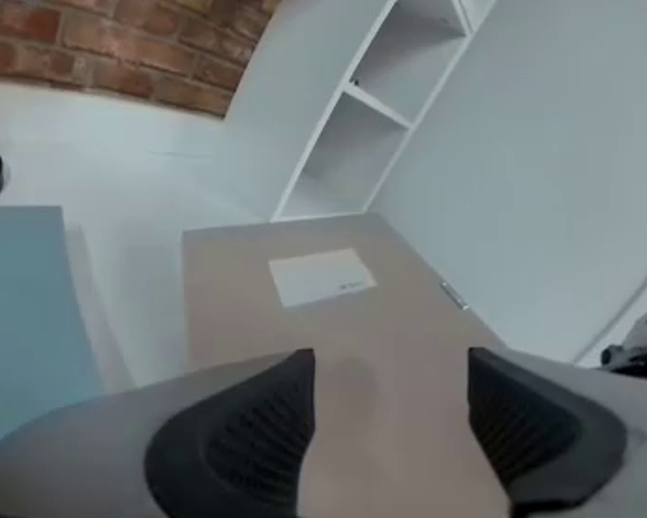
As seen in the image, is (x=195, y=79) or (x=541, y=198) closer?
(x=195, y=79)

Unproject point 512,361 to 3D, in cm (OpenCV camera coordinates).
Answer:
(5.3, 3.2, 7.0)

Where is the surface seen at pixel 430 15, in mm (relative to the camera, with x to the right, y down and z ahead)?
(203, -514, 436)

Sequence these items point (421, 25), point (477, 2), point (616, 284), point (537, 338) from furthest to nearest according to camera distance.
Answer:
point (537, 338), point (616, 284), point (421, 25), point (477, 2)

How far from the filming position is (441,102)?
798mm

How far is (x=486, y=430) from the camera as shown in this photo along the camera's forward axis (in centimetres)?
7.7

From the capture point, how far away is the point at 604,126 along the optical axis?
51.2cm

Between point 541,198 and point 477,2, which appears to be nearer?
point 477,2

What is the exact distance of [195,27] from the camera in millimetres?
412

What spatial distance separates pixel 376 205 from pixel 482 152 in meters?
0.429

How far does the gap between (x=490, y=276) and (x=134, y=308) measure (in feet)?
2.995

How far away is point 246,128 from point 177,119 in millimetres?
129

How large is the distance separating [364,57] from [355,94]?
12.69 inches

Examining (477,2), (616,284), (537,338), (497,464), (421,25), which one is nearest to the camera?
(497,464)

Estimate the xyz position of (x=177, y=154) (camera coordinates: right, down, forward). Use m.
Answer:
(-0.282, -0.185, 0.504)

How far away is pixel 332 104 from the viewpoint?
1.194 feet

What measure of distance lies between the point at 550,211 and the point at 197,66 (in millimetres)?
987

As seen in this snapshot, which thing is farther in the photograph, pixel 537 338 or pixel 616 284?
pixel 537 338

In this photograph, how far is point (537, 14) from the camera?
530 mm

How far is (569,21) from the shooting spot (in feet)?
1.565

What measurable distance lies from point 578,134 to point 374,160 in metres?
0.646

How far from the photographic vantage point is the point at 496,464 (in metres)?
0.072

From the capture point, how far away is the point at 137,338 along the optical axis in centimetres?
24.0
